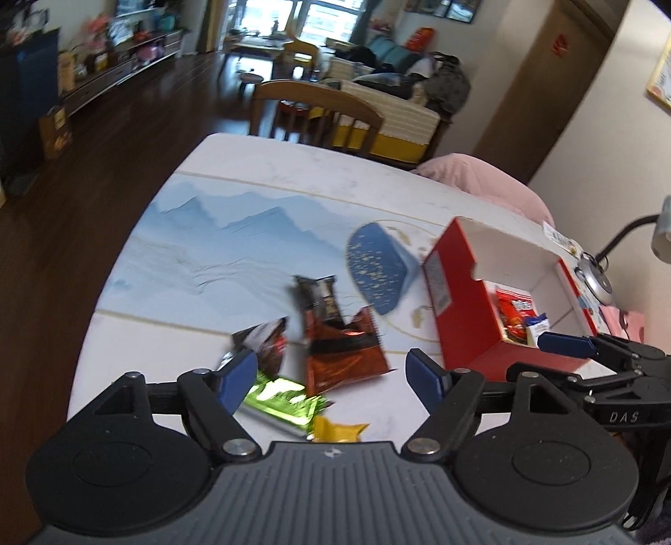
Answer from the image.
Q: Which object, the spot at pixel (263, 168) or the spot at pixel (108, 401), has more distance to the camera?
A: spot at pixel (263, 168)
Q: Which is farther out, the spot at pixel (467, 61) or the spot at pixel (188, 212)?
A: spot at pixel (467, 61)
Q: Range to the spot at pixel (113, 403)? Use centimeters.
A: 7
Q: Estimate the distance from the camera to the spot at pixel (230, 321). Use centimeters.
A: 34
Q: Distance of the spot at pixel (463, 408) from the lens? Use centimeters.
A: 7
